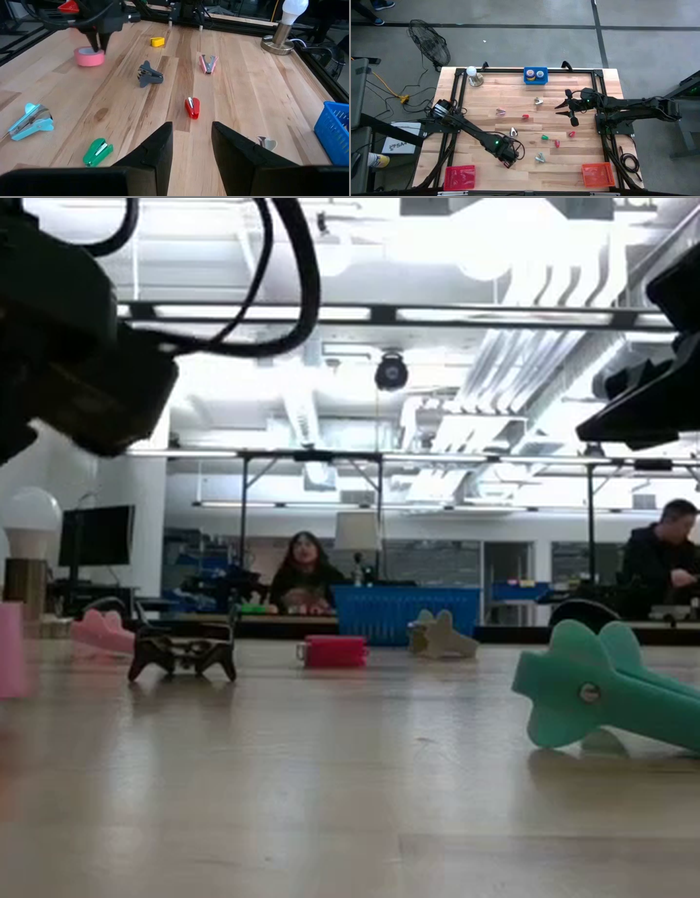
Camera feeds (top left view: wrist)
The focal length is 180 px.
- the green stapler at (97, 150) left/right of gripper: left
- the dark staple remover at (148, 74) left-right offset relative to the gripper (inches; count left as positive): +3
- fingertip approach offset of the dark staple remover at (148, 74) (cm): 26
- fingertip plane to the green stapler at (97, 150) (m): 0.10
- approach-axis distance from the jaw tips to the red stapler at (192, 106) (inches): 8
